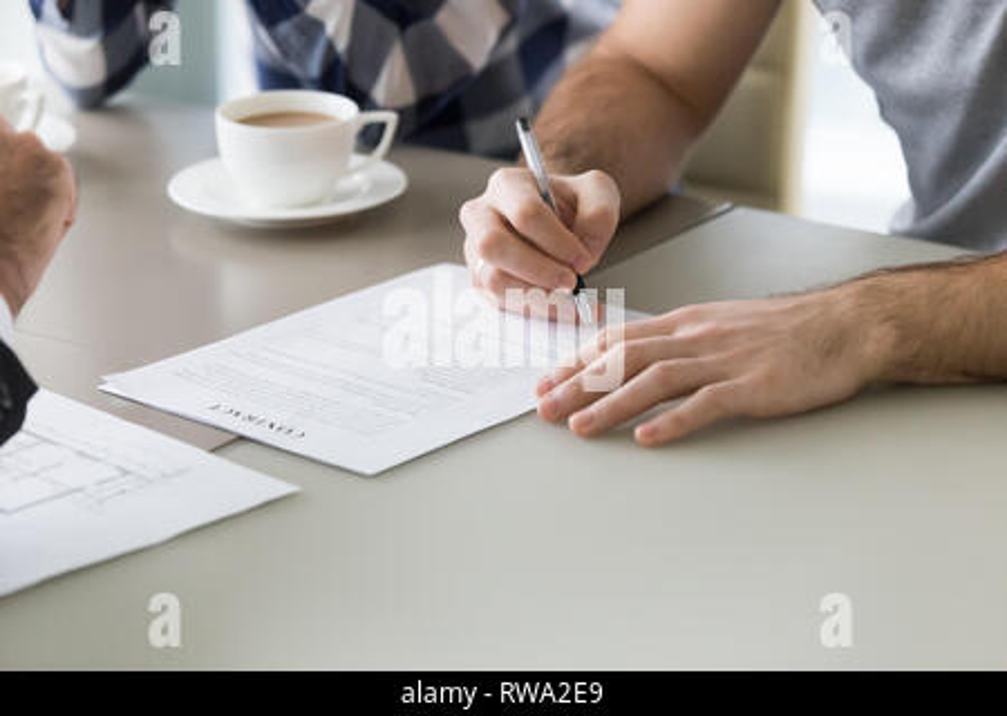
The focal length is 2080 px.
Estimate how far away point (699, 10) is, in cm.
143.4
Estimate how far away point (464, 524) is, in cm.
95.0
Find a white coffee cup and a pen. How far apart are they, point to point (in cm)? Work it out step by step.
White coffee cup: pixel (294, 146), depth: about 126.3 cm
Pen: pixel (551, 204), depth: about 116.6 cm
Offset across the image: about 15.9 cm
Depth offset = 126.3 - 116.6 = 9.7 cm
Total distance = sqrt(offset across the image^2 + depth offset^2) = sqrt(15.9^2 + 9.7^2) = 18.6 cm
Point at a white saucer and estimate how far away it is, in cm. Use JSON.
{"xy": [233, 209], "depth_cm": 127.0}
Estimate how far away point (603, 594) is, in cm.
90.6
